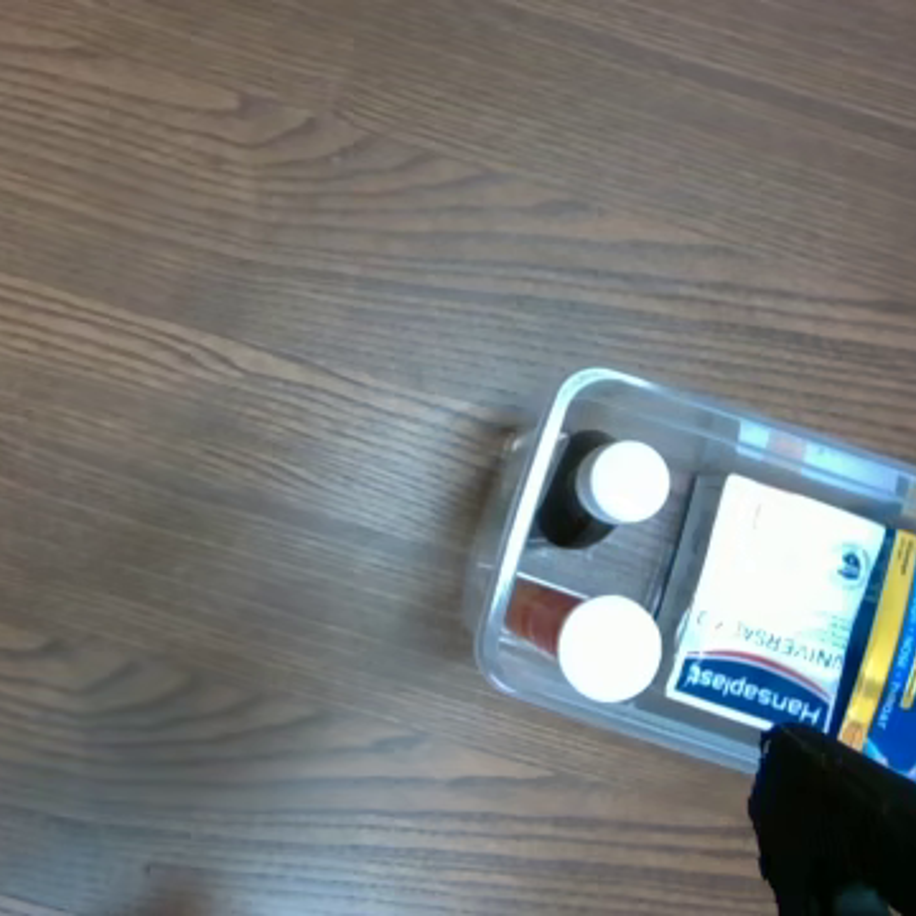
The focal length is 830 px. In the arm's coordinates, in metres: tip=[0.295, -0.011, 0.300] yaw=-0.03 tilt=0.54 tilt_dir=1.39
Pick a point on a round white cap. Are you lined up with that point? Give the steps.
Round white cap: pixel (611, 650)
Where the gripper would land: (296, 577)
Error right in the picture ≈ 0.100 m
Error up in the picture ≈ -0.014 m
Picture right, in the arm's axes = (cos(yaw), sin(yaw)) = (cos(-0.03), sin(-0.03)) = (1.000, -0.030)
Picture up, in the arm's axes = (-sin(yaw), cos(yaw)) = (0.030, 1.000)
Move = error right · picture right + error up · picture up = 0.100 · (1.000, -0.030) + (-0.014) · (0.030, 1.000) = (0.100, -0.017) m
New position = tip + move = (0.295, -0.011) + (0.100, -0.017) = (0.395, -0.028) m
Length of the move = √(0.100² + (-0.017)²) = 0.101 m
Lined up (within 0.02 m)? 0.101 ≥ 0.02, so no
